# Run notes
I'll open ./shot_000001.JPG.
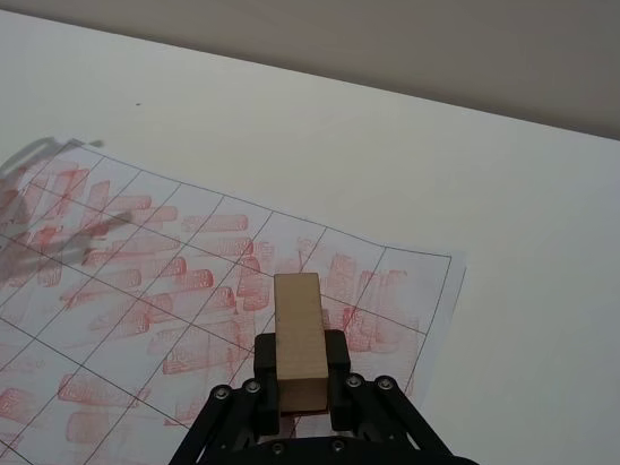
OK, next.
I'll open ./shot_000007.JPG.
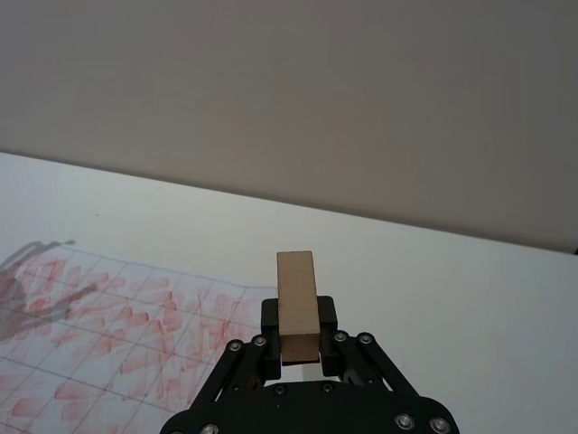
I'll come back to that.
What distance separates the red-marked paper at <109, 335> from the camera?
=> Roughly 28.6 centimetres
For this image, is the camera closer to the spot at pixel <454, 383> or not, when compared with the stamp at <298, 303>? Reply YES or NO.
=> NO
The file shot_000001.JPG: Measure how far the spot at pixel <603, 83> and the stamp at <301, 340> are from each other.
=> Roughly 22.2 centimetres
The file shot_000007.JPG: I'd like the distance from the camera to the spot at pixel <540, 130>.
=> Roughly 29.5 centimetres
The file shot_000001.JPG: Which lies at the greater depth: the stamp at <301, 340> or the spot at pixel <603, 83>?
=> The spot at pixel <603, 83>
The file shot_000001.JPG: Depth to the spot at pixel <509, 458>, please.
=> Roughly 16.1 centimetres
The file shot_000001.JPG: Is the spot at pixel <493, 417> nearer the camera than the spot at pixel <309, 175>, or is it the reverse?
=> The spot at pixel <493, 417>
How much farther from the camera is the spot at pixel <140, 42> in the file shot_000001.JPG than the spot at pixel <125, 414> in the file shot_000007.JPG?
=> 12.3 centimetres
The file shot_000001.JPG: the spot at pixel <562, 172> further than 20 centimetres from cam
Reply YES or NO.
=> YES
